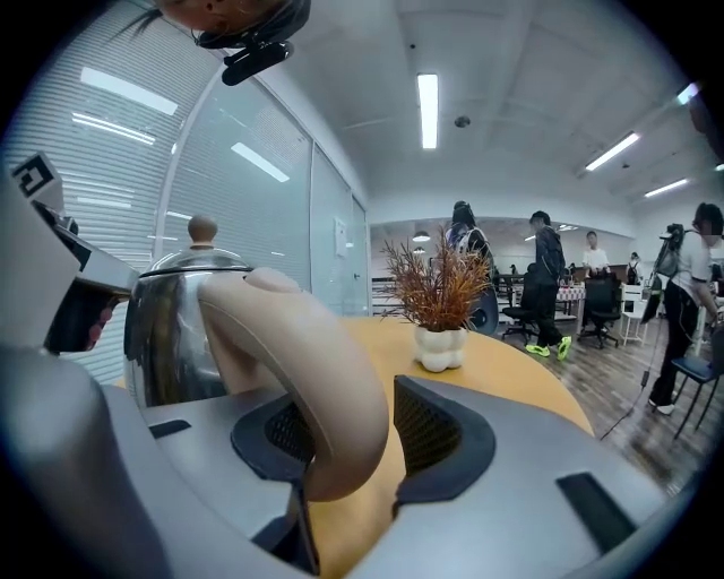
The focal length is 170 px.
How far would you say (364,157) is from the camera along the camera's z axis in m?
3.028

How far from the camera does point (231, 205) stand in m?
0.706

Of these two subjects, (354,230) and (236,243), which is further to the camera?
(354,230)

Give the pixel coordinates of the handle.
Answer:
(307,361)

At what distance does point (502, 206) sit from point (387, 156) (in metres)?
2.606

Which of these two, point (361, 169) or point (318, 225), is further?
point (361, 169)

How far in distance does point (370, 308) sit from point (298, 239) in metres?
2.490

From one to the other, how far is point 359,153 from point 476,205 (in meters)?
2.544

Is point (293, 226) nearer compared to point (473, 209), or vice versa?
point (293, 226)

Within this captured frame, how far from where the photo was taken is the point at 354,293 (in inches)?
100.96

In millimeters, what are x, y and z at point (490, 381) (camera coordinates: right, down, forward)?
(216, 154, 229)

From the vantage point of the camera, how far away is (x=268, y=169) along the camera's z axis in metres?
0.914

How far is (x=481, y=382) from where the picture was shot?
23.1 centimetres

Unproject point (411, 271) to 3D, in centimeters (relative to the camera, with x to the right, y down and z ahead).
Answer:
(8.8, -3.4, 30.2)

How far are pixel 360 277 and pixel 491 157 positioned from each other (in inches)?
149.08

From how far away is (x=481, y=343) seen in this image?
40.6 cm

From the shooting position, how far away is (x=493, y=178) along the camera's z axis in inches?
105.42

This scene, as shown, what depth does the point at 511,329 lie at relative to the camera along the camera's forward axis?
2144 millimetres
